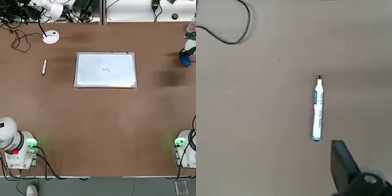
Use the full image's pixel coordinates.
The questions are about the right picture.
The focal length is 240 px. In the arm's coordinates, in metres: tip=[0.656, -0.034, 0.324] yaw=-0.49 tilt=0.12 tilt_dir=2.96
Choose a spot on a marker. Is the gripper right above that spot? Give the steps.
Marker: at (317, 109)
Where the gripper would land: (292, 67)
Error right in the picture ≈ 0.050 m
Error up in the picture ≈ -0.085 m
Picture right, in the arm's axes = (cos(yaw), sin(yaw)) = (cos(-0.49), sin(-0.49)) = (0.882, -0.471)
Picture up, in the arm's axes = (-sin(yaw), cos(yaw)) = (0.471, 0.882)
Move = error right * picture right + error up * picture up = 0.050 * (0.882, -0.471) + (-0.085) * (0.471, 0.882) = (0.004, -0.099) m
Goal = tip + move = (0.656, -0.034) + (0.004, -0.099) = (0.660, -0.133) m
Distance to move = sqrt(0.004^2 + (-0.099)^2) = 0.099 m
Lined up (within 0.02 m)? 0.099 >= 0.02, so no
